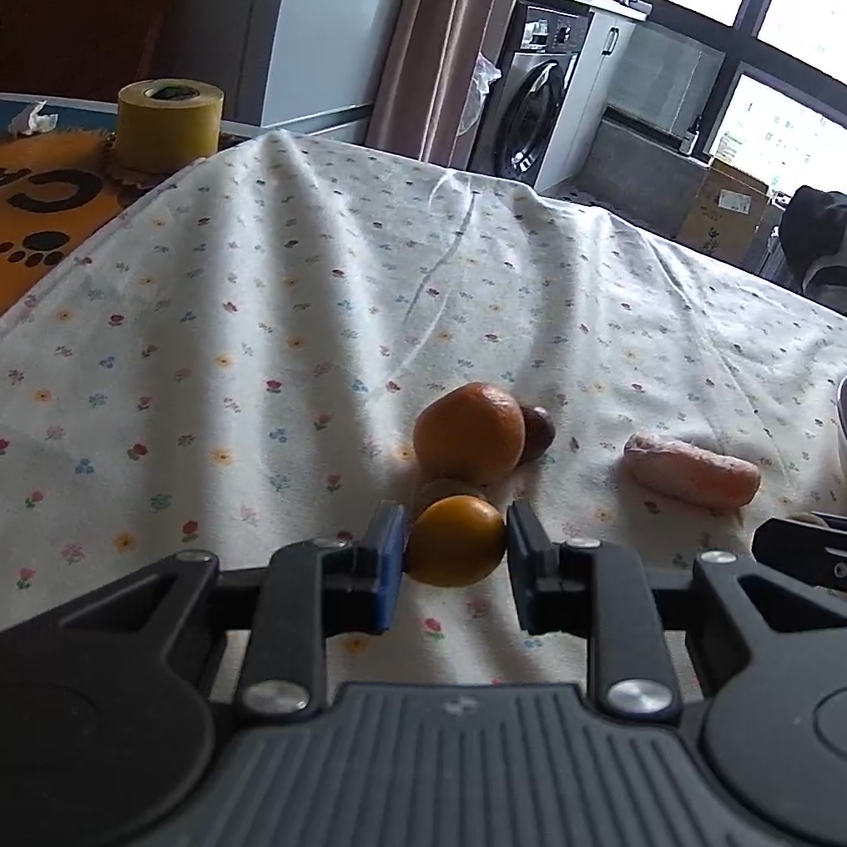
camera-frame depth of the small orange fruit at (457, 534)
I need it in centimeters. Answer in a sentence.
In camera coordinates, the small orange fruit at (457, 534) has a depth of 13.7 cm.
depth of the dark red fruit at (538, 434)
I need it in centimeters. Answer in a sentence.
In camera coordinates, the dark red fruit at (538, 434) has a depth of 25.7 cm.
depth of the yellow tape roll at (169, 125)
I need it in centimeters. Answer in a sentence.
In camera coordinates, the yellow tape roll at (169, 125) has a depth of 37.4 cm.
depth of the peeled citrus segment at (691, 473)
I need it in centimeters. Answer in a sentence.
In camera coordinates, the peeled citrus segment at (691, 473) has a depth of 26.4 cm.
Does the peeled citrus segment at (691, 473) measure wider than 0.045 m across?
No
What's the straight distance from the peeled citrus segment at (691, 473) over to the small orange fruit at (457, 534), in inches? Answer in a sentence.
The distance of the peeled citrus segment at (691, 473) from the small orange fruit at (457, 534) is about 6.5 in.
